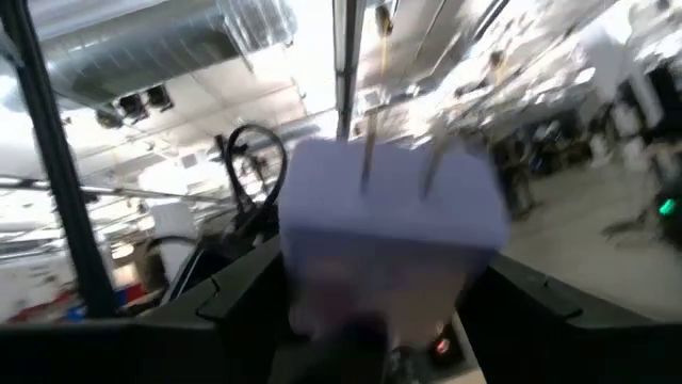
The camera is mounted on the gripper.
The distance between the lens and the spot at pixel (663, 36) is 3162 millimetres.
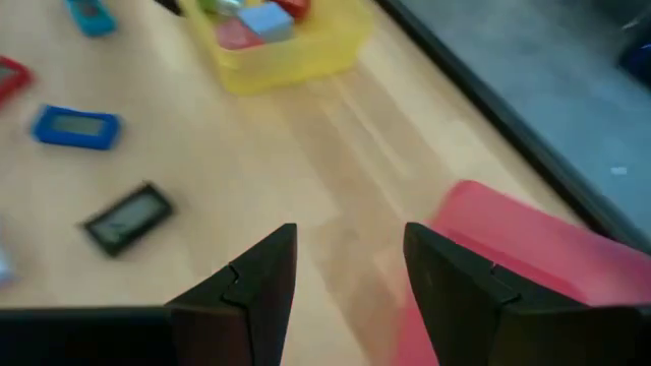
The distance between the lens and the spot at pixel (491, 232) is 316 millimetres.
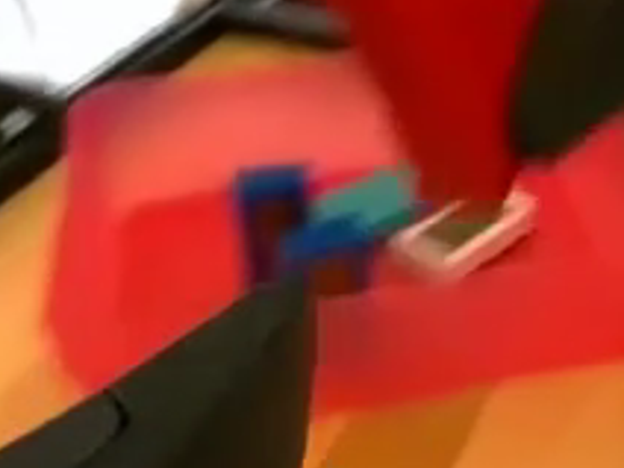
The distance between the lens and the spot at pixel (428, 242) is 445 millimetres.
